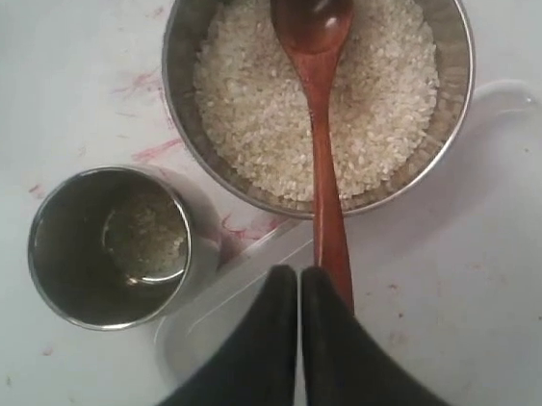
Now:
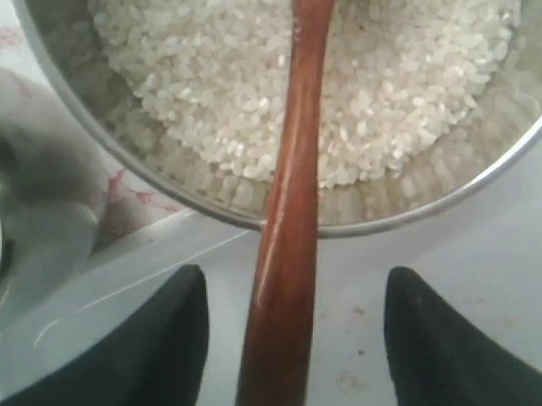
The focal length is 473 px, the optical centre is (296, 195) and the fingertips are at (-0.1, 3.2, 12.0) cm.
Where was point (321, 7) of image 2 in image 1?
[322, 99]
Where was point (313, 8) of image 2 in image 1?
[318, 101]
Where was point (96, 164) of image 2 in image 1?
[214, 214]
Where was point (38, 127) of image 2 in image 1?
[184, 195]
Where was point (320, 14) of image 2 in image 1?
[322, 103]
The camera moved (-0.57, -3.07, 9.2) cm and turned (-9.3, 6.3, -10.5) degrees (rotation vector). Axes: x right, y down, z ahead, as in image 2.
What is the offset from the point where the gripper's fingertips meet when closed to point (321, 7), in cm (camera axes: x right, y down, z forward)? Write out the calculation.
In image 1: (322, 99)
Lens distortion: small
With the camera's turn undone = (322, 99) rotated by (9.3, -6.3, 10.5) degrees = (295, 18)
Shift in x = 295 − 321 = -26 px
Pixels from centre = 295 − 296 = -1 px
Depth = (focal length × move right − pixels from centre × move ahead) ÷ shift = (473 × (-0.57) − (-1) × 9.2) ÷ (-26) = (-269.61 − (-9.2)) ÷ (-26) = -260.41 ÷ (-26) = 10.0 cm
Right of the camera = (x − centre x) × depth ÷ focal length = (321 − 296) × 10.0 ÷ 473 = 0.5 cm
Down from the camera = (y − centre y) × depth ÷ focal length = (7 − 195) × 10.0 ÷ 473 = -4.0 cm
Offset = (right, down, depth) − fingertips = (0.5, -4.0, 10.0) − (-0.1, 3.2, 12.0) = (0.6, -7.2, -2.0) cm
Between the fingers? no
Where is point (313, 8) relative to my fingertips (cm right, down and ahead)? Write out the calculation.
In image 1: (318, 101)
Lens distortion: small
With the camera's turn undone = (318, 101) rotated by (9.3, -6.3, 10.5) degrees = (291, 19)
Shift in x = 291 − 313 = -22 px
Pixels from centre = 291 − 296 = -5 px
Depth = (focal length × move right − pixels from centre × move ahead) ÷ shift = (473 × (-0.57) − (-5) × 9.2) ÷ (-22) = (-269.61 − (-46)) ÷ (-22) = -223.61 ÷ (-22) = 10.2 cm
Right of the camera = (x − centre x) × depth ÷ focal length = (313 − 296) × 10.2 ÷ 473 = 0.4 cm
Down from the camera = (y − centre y) × depth ÷ focal length = (8 − 195) × 10.2 ÷ 473 = -4.0 cm
Offset = (right, down, depth) − fingertips = (0.4, -4.0, 10.2) − (-0.1, 3.2, 12.0) = (0.5, -7.2, -1.8) cm
Between the fingers? no
